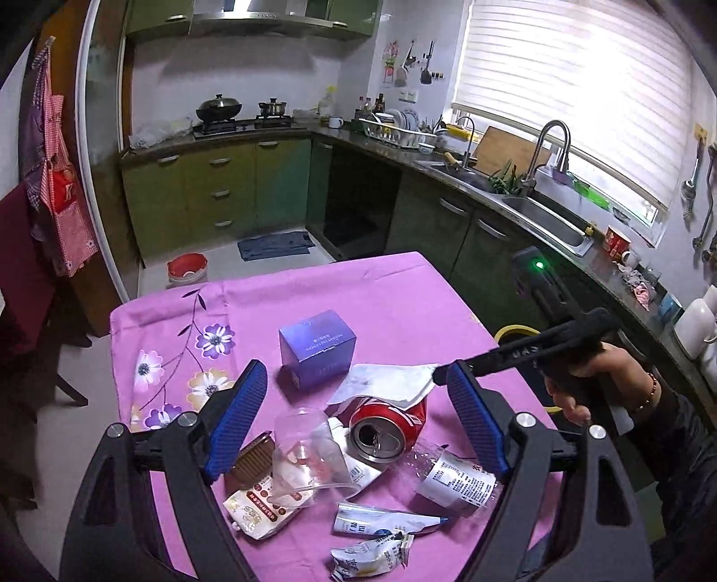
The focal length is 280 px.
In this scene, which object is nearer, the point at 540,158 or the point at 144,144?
the point at 540,158

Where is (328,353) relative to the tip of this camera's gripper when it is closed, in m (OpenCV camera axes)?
(-0.032, 0.035, 0.182)

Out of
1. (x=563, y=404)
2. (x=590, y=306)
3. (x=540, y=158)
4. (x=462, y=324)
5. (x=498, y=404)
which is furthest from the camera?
(x=540, y=158)

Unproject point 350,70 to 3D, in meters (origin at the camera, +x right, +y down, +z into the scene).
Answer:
(-0.051, -1.844, 1.731)

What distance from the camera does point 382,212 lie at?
1.324m

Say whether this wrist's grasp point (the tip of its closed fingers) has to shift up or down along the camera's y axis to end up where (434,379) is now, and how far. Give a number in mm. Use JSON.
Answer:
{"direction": "down", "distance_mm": 50}

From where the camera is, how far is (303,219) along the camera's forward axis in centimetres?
206.1

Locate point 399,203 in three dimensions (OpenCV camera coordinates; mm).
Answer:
(198, -407, 1200)

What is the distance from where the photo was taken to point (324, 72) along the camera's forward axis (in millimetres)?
1781

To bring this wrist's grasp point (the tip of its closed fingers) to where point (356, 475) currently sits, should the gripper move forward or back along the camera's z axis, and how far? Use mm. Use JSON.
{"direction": "forward", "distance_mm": 98}

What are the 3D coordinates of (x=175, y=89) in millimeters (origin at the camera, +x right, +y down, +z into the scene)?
(-1284, -1447, 1231)

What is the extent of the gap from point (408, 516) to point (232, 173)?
182.2cm

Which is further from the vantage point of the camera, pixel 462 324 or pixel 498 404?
pixel 462 324

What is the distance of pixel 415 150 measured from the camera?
1.401 meters

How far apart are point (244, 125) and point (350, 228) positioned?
3.433 ft

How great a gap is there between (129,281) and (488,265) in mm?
1744

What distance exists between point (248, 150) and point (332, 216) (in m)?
0.705

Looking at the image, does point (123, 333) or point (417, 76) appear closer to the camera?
point (123, 333)

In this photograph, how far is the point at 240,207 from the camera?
1.685m

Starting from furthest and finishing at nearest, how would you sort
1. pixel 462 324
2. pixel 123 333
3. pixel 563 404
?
1. pixel 462 324
2. pixel 123 333
3. pixel 563 404

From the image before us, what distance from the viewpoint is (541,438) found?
0.064 metres

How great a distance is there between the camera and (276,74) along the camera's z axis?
158.7 centimetres

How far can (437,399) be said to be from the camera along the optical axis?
354mm

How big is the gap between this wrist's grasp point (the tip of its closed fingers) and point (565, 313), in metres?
0.180

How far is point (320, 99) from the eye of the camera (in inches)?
76.17

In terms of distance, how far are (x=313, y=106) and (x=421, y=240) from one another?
171.0cm

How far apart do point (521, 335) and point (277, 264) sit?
1505 millimetres
